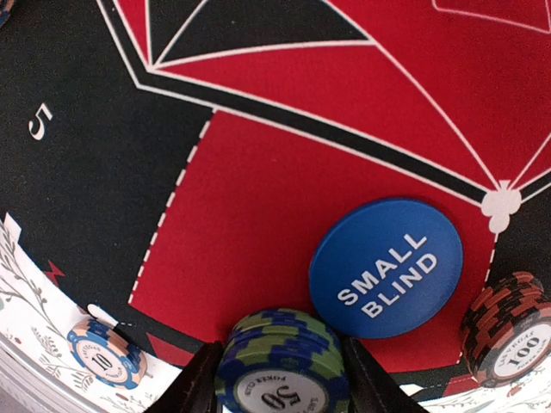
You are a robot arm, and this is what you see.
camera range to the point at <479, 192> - 72mm
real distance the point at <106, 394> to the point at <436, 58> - 221mm
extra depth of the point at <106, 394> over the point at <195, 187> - 51mm
